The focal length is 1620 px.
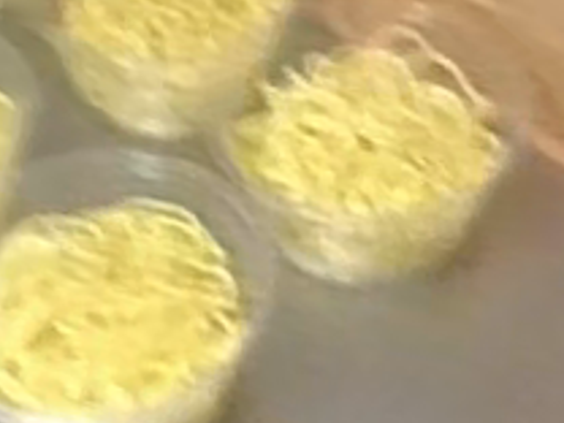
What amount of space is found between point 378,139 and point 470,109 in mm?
59

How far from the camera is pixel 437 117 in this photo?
33.17 inches

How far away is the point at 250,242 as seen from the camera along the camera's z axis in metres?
0.752

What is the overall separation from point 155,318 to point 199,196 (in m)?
0.061

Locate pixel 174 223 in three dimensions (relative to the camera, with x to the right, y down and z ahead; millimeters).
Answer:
(-52, 6, 788)

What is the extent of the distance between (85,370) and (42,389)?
2.2 centimetres

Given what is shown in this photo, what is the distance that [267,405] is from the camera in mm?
846

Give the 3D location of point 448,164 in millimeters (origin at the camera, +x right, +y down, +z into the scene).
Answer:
(85, -24, 823)

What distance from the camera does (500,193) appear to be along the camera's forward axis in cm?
85.5

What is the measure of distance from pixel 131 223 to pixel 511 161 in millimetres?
199

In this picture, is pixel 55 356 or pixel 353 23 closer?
pixel 55 356

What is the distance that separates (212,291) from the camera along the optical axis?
775 mm

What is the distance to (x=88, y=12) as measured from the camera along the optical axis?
0.925 meters

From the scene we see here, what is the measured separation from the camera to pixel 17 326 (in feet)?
2.490

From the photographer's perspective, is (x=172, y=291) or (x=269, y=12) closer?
(x=172, y=291)

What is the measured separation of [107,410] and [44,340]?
1.88 inches

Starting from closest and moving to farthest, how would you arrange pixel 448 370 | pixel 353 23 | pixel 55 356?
1. pixel 55 356
2. pixel 448 370
3. pixel 353 23

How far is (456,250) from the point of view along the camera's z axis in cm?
83.7

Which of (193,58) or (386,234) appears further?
(193,58)

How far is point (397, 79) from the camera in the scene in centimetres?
86.5

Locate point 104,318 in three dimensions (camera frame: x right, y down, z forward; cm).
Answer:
(-8.3, 5.0, 75.9)

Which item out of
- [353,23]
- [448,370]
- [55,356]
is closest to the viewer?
[55,356]
